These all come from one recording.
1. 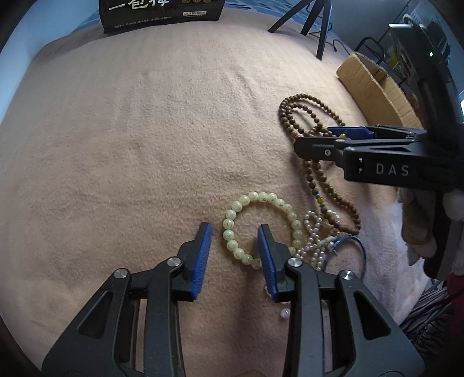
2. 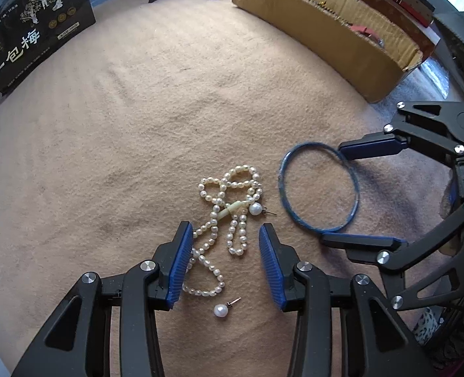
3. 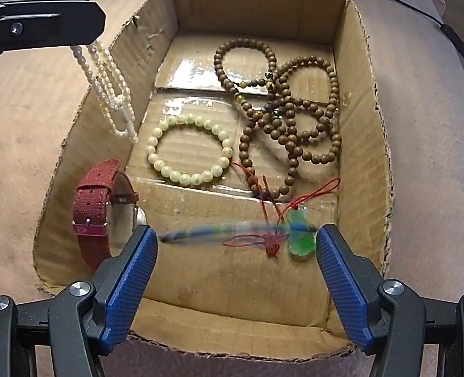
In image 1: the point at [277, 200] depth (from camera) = 13.5 centimetres.
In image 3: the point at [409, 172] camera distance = 20.8 centimetres.
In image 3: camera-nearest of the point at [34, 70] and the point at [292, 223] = The point at [292, 223].
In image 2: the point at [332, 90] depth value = 16.7 centimetres.
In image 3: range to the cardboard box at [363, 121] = 17.2 centimetres.
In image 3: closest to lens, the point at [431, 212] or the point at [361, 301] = The point at [361, 301].
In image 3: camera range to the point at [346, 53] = 20.8 centimetres.
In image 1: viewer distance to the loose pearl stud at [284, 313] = 10.7 centimetres.
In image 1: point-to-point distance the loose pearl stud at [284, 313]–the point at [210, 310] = 5.7 centimetres.
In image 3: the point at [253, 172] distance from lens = 20.2 centimetres.
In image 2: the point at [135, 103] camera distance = 15.0 centimetres.
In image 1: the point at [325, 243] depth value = 13.4 centimetres.
